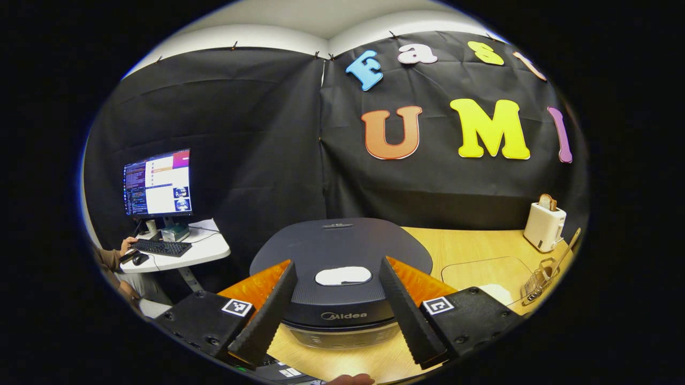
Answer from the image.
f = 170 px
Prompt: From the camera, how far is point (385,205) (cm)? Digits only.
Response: 76.7

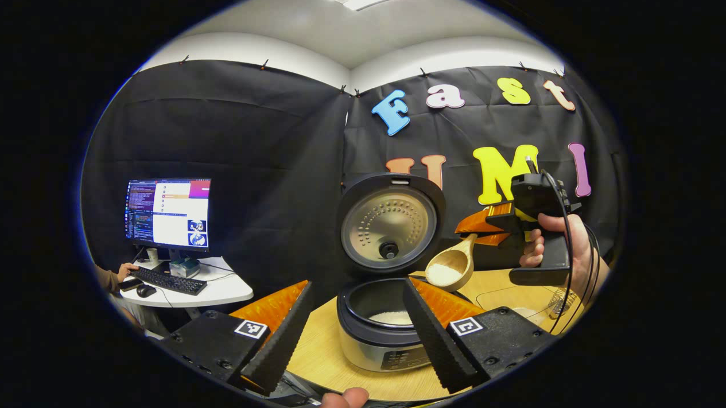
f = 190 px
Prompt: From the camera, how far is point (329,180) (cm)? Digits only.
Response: 101.5

